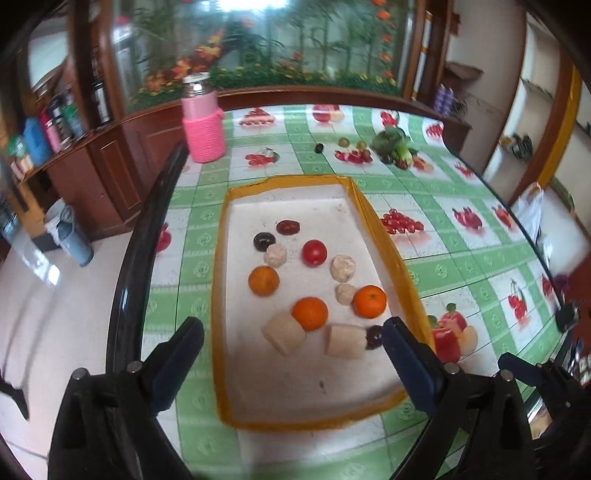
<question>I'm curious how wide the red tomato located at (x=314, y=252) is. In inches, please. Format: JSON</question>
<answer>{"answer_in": 1.2}</answer>
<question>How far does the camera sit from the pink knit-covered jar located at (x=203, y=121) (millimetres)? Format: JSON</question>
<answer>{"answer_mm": 343}</answer>
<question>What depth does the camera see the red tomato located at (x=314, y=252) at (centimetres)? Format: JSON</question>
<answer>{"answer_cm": 25.3}</answer>
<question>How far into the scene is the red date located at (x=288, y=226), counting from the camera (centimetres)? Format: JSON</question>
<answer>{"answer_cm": 29.1}</answer>
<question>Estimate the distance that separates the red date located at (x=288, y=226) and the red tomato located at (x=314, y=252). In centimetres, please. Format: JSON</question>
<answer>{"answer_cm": 5.8}</answer>
